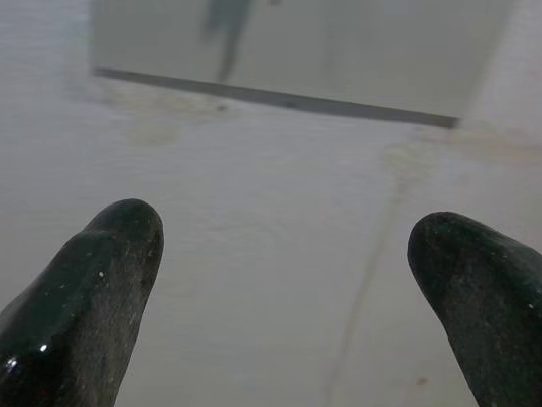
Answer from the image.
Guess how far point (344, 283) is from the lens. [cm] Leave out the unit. 41.8
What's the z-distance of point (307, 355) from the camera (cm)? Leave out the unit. 46.1
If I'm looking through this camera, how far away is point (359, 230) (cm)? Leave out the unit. 38.7
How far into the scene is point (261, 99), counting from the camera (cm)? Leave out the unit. 29.9
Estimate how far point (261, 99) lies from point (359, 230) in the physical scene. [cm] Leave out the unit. 16.1
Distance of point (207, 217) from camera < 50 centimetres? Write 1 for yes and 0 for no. 1
